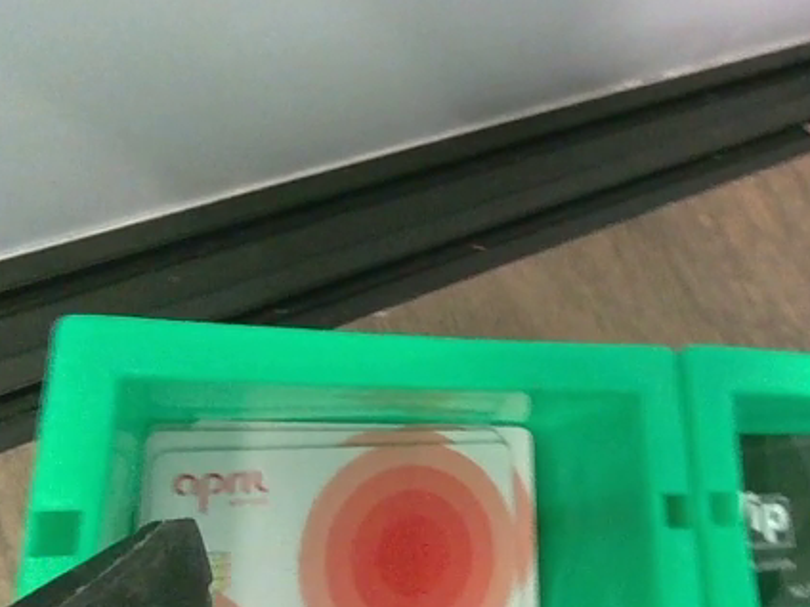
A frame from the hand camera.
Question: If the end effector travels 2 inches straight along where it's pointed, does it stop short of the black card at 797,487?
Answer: Yes

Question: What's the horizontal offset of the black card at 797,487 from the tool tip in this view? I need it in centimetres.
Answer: 9.1 centimetres right

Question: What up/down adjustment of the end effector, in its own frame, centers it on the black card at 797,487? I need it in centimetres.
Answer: 8.9 centimetres down

